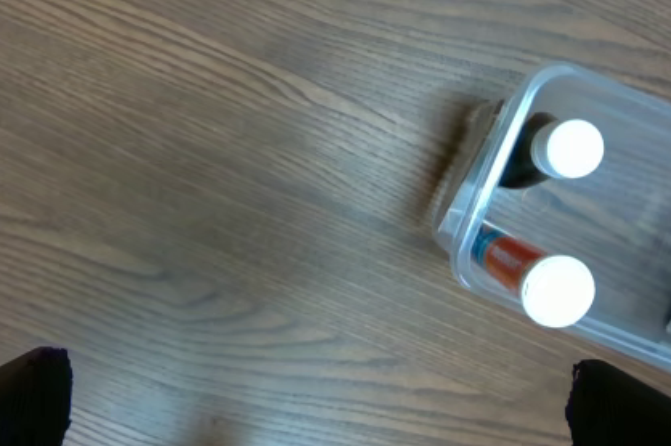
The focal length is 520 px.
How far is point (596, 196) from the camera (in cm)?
38.2
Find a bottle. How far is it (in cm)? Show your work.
Location: (561, 145)
Edge pixels: (514, 150), (602, 150)
Span in pixels = 602 - 514 = 88 px
True span ≈ 4.6 cm
Distance = focal length × true span / span in pixels = 520 × 4.6 / 88 = 27.2 cm
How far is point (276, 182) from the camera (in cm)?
36.8
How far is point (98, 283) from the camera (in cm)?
36.8
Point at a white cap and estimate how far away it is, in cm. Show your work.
Location: (557, 286)
Edge pixels: (520, 291), (594, 291)
Span in pixels = 594 - 520 = 74 px
True span ≈ 3.4 cm
Distance = focal length × true span / span in pixels = 520 × 3.4 / 74 = 23.9 cm
